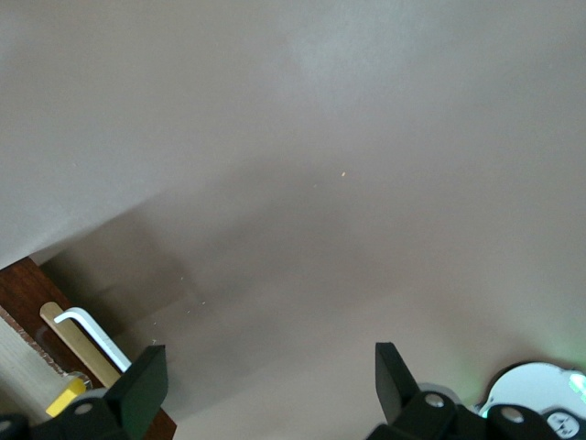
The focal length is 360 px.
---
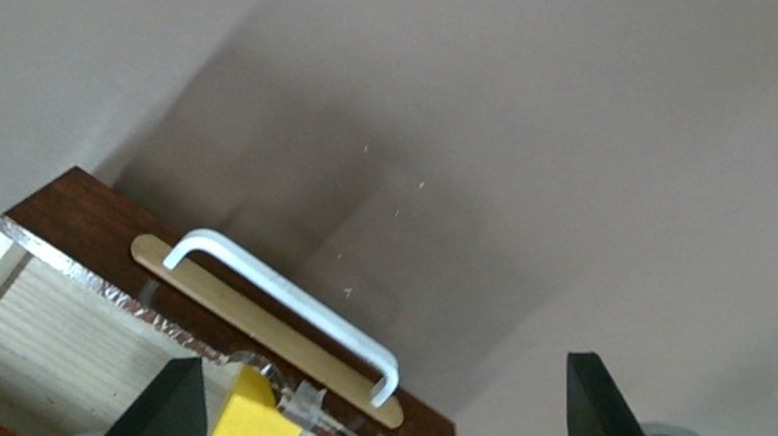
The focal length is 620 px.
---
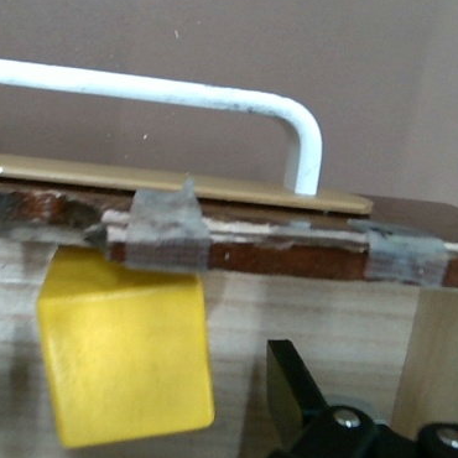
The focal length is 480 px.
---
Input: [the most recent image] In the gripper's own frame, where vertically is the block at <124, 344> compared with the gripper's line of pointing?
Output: up by 1.4 cm
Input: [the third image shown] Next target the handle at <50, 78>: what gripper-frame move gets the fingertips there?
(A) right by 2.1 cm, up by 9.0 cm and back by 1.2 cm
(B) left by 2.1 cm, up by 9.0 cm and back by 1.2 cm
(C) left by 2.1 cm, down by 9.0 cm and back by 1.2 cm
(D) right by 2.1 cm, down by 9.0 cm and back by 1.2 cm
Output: B
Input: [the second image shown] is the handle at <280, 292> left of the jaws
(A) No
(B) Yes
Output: B
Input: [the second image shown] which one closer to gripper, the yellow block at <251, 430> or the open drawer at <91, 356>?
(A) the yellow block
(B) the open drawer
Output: A
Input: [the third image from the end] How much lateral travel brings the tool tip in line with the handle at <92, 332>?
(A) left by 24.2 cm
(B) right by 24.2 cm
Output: A
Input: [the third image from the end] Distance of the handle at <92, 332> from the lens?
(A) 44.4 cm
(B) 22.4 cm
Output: A
